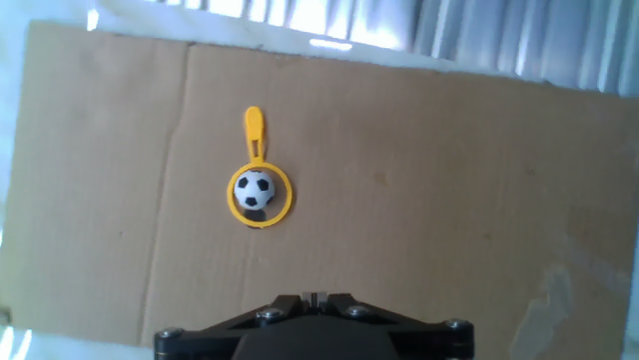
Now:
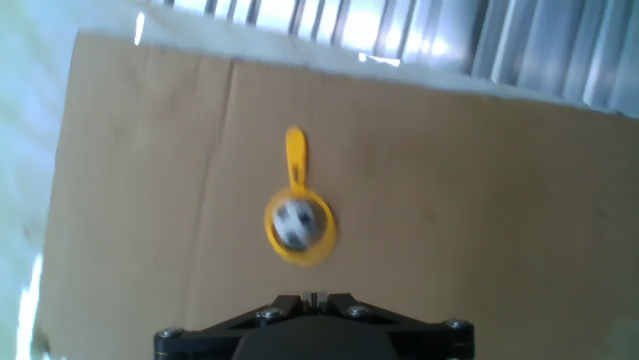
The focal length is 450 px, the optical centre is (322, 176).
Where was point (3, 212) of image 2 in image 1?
out of view
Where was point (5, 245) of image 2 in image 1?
out of view
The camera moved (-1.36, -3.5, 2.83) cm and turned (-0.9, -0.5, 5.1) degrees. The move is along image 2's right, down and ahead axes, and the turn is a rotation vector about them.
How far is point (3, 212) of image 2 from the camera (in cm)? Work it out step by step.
Same point in image 1: out of view, so can't triangulate
Estimated depth ≈ 41.9 cm
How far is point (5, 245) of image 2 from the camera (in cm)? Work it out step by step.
Same point in image 1: out of view, so can't triangulate
Estimated depth ≈ 41.8 cm
